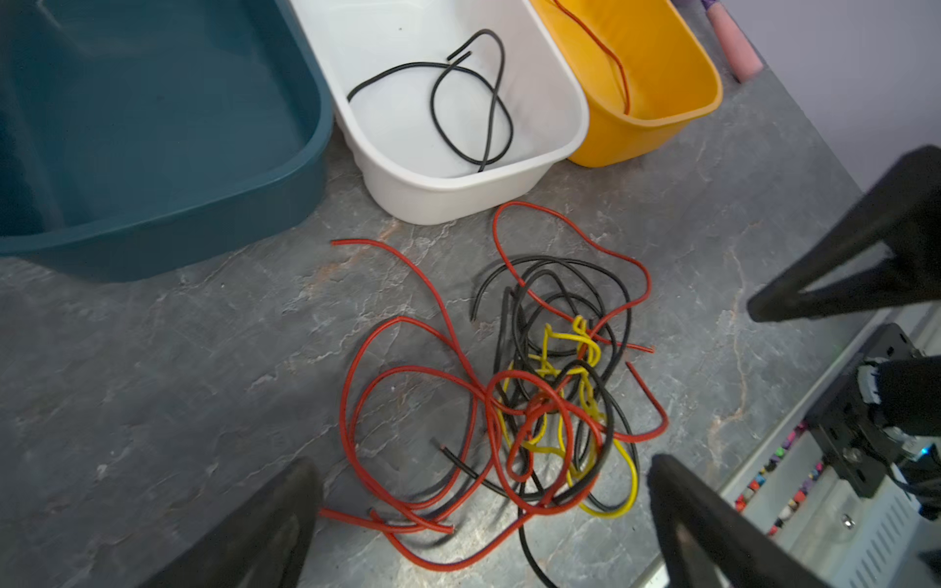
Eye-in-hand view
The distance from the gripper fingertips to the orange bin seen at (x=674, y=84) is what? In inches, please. It measures 15.2 in.
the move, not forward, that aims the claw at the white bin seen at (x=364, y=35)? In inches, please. About 3.5 in left and 5.5 in up.
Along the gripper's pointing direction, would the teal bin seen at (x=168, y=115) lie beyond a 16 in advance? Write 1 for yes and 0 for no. 0
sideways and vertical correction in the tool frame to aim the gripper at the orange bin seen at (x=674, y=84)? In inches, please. Move the gripper 7.8 in right and 4.3 in up.
